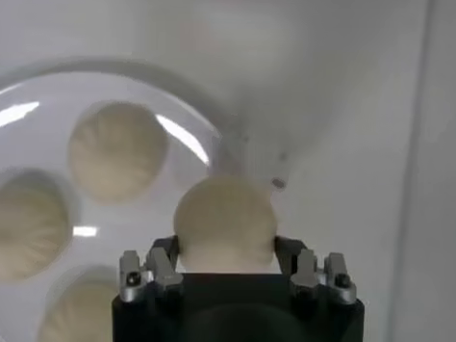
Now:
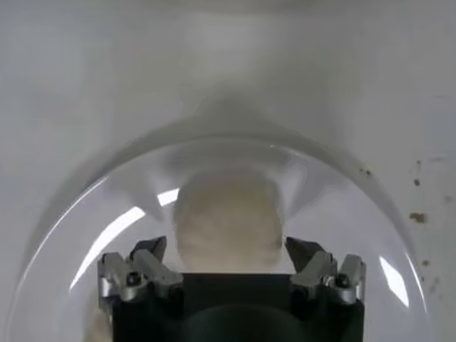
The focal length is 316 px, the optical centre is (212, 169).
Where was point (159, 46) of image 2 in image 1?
[94, 31]
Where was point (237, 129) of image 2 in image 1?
[133, 107]
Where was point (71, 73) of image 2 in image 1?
[22, 27]
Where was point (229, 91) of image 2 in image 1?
[136, 78]
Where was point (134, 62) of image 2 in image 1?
[72, 35]
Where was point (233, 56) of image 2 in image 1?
[146, 56]
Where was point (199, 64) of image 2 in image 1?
[120, 53]
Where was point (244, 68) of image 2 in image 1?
[152, 67]
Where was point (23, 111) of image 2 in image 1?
out of view
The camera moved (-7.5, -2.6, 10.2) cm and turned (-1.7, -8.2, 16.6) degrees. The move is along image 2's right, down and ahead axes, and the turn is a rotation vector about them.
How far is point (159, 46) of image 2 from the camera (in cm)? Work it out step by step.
In image 1: (94, 31)
Lens distortion: small
Corrected for the turn = (94, 31) rotated by (1.7, 8.2, -16.6) degrees = (108, 59)
Disparity in x = 108 - 159 = -51 px
Pixels from centre = 108 - 212 = -104 px
Depth = (focal length × move right - pixels from centre × move ahead) / disparity = (316 × (-7.5) - (-104) × 10.2) / (-51) = (-2370 - (-1060.8)) / (-51) = -1309.2 / (-51) = 25.7 cm
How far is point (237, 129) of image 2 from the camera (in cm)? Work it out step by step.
In image 1: (133, 107)
Lens distortion: small
Corrected for the turn = (133, 107) rotated by (1.7, 8.2, -16.6) degrees = (164, 117)
Disparity in x = 164 - 237 = -73 px
Pixels from centre = 164 - 212 = -48 px
Depth = (focal length × move right - pixels from centre × move ahead) / disparity = (316 × (-7.5) - (-48) × 10.2) / (-73) = (-2370 - (-489.6)) / (-73) = -1880.4 / (-73) = 25.8 cm
